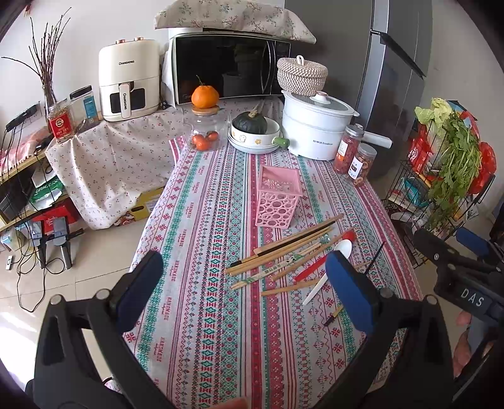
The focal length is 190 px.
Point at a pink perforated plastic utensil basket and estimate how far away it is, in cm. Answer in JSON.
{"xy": [282, 208], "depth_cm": 34.0}
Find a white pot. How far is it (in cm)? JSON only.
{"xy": [314, 122], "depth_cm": 47.5}
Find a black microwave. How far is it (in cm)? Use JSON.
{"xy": [235, 63], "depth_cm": 55.3}
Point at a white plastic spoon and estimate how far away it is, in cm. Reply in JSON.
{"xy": [347, 243], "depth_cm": 33.4}
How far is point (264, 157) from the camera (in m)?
0.56
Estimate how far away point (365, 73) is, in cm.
50.6
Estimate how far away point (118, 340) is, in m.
0.04
